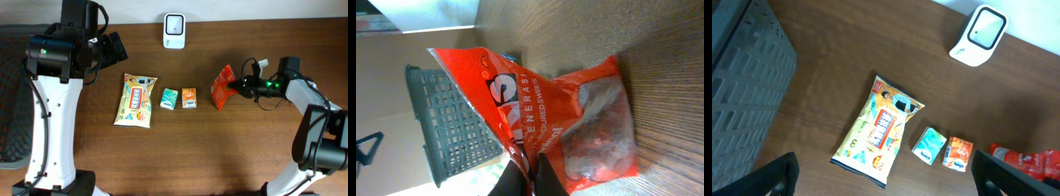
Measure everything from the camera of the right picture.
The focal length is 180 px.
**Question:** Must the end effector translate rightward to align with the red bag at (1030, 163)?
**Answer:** yes

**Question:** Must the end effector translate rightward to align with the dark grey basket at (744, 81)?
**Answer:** no

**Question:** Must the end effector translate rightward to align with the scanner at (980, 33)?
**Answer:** yes

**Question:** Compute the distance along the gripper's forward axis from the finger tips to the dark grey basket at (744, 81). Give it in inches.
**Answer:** about 5.5 in

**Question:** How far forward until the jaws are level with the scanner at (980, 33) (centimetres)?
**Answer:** about 38.2 cm

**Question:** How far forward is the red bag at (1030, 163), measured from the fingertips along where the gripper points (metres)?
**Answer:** about 0.212 m

